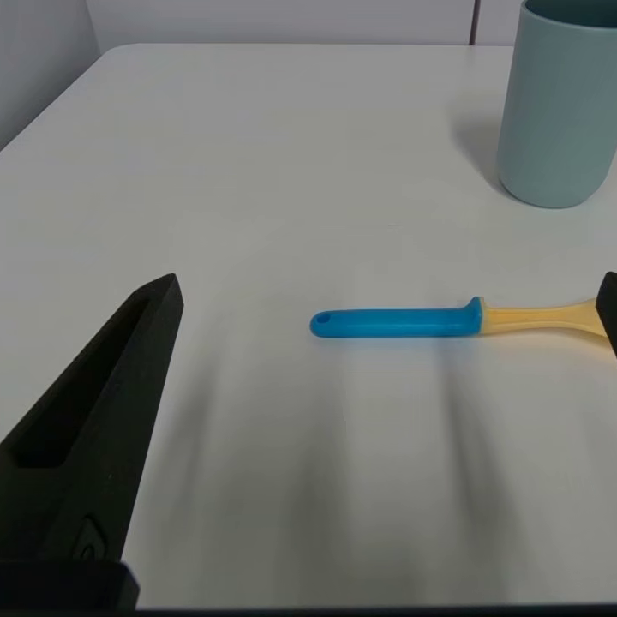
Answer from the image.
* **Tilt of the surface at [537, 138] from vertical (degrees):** 4 degrees
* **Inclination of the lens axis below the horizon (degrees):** 41 degrees
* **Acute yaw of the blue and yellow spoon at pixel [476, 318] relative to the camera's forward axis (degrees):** 87 degrees
